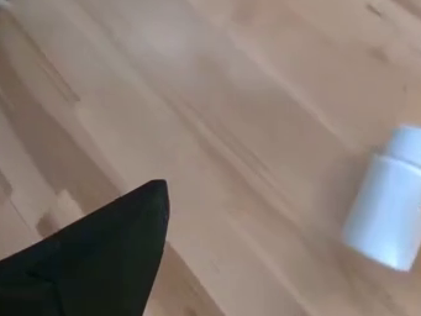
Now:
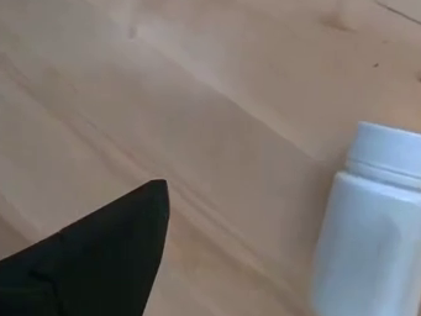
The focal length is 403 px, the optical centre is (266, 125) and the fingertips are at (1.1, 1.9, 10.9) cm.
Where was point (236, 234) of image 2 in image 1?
[280, 192]
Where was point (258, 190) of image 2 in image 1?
[302, 162]
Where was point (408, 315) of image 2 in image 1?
[409, 255]
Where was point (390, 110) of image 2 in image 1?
[409, 120]
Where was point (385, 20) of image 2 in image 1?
[414, 59]
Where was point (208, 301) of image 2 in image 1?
[249, 239]
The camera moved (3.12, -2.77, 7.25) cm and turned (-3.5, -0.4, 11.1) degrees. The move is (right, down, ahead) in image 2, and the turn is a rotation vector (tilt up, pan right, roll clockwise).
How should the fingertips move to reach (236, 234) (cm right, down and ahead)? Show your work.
Match in image 1: (280, 192)
Lens distortion: small
Without the rotation = (280, 192) rotated by (3.5, 0.4, -11.1) degrees = (293, 163)
Shift in y = 163 - 234 = -71 px
Pixels from centre = 163 - 125 = 38 px
Depth = (focal length × move down - pixels from centre × move ahead) / shift = (403 × (-2.77) - 38 × 7.25) / (-71) = (-1116.31 - 275.5) / (-71) = -1391.81 / (-71) = 19.6 cm
Right of the camera = (x - centre x) × depth / focal length = (236 - 266) × 19.6 / 403 = -1.5 cm
Down from the camera = (y - centre y) × depth / focal length = (234 - 125) × 19.6 / 403 = 5.3 cm
From the fingertips = (right, down, depth) - fingertips = (-1.5, 5.3, 19.6) - (1.1, 1.9, 10.9) = (-2.6, 3.4, 8.7) cm
Would closing now pinch that exact spot? no
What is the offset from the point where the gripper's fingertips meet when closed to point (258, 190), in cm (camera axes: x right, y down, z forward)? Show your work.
Match in image 1: (302, 162)
Lens distortion: small
Without the rotation = (302, 162) rotated by (3.5, 0.4, -11.1) degrees = (309, 130)
Shift in y = 130 - 190 = -60 px
Pixels from centre = 130 - 125 = 5 px
Depth = (focal length × move down - pixels from centre × move ahead) / shift = (403 × (-2.77) - 5 × 7.25) / (-60) = (-1116.31 - 36.25) / (-60) = -1152.56 / (-60) = 19.2 cm
Right of the camera = (x - centre x) × depth / focal length = (258 - 266) × 19.2 / 403 = -0.4 cm
Down from the camera = (y - centre y) × depth / focal length = (190 - 125) × 19.2 / 403 = 3.1 cm
From the fingertips = (right, down, depth) - fingertips = (-0.4, 3.1, 19.2) - (1.1, 1.9, 10.9) = (-1.5, 1.2, 8.3) cm
Would closing now pinch that exact spot? no
